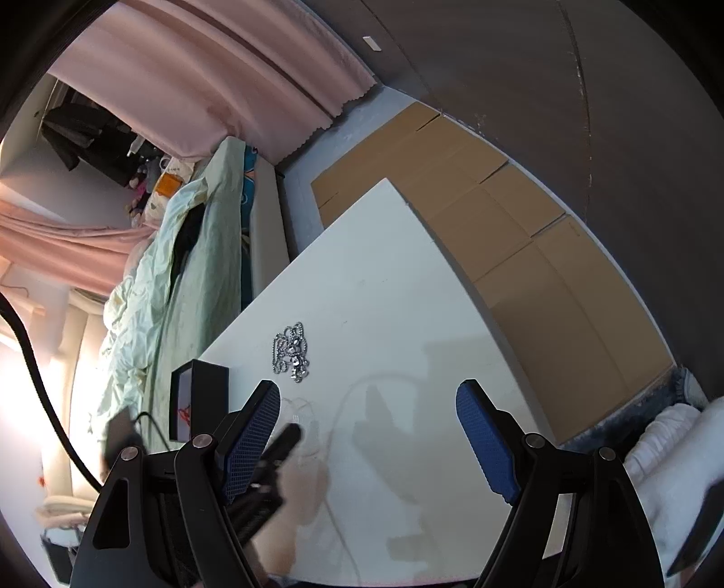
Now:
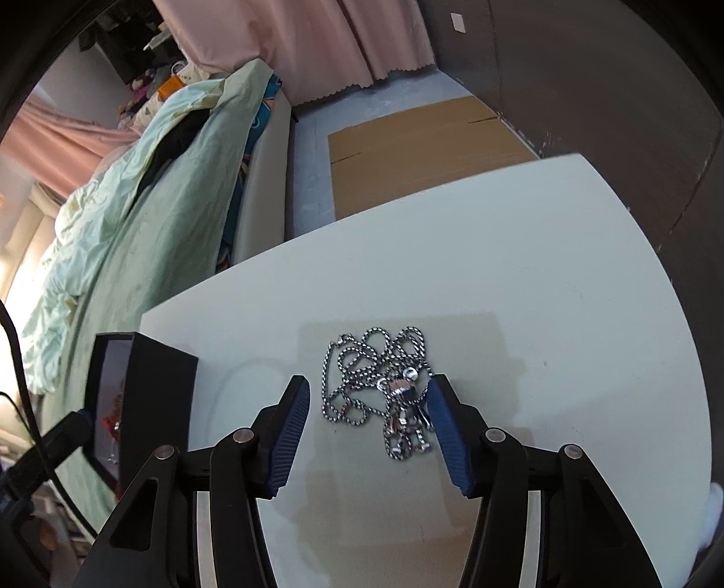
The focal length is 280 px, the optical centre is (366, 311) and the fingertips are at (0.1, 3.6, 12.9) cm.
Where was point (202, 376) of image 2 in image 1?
[233, 380]
